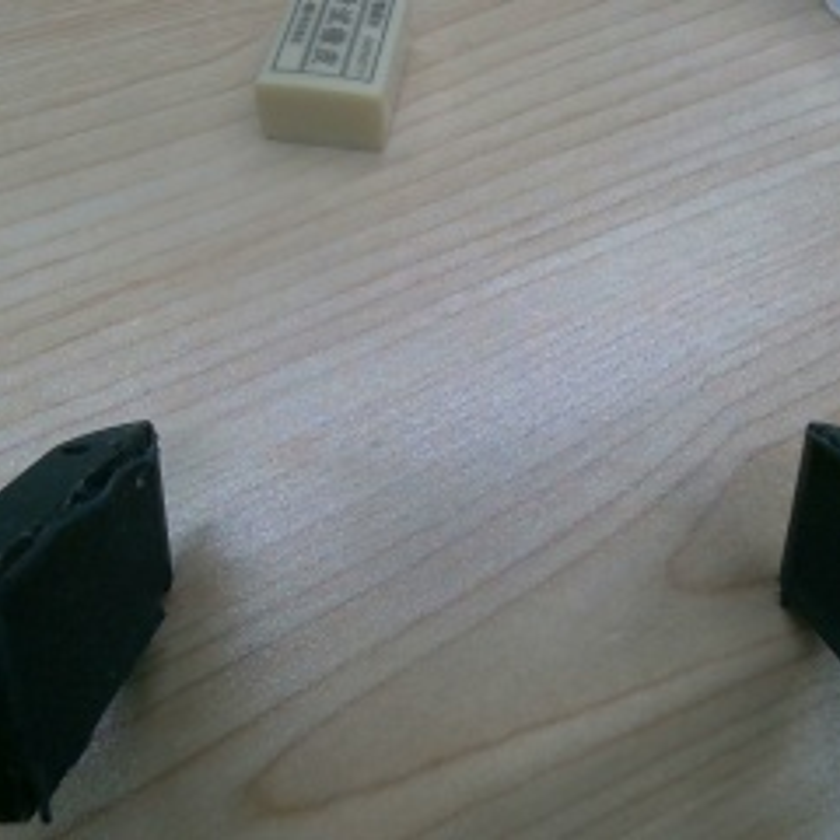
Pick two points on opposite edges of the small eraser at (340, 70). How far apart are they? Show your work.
Real size ≈ 2.2 cm
Edges: (270, 62), (395, 78)
Size in the image = √((395 − 270)² + (78 − 62)²) = 126 px
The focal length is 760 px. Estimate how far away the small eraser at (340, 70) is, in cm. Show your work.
Distance from the camera = focal length × real size ÷ size in the image = 760 × 2.2 ÷ 126 = 13.3 cm
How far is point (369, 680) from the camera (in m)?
0.096
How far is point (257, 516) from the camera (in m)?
0.106
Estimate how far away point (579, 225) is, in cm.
13.0
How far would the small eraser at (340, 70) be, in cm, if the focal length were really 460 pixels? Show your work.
Distance from the camera = focal length × real size ÷ size in the image = 460 × 2.2 ÷ 126 = 8.0 cm
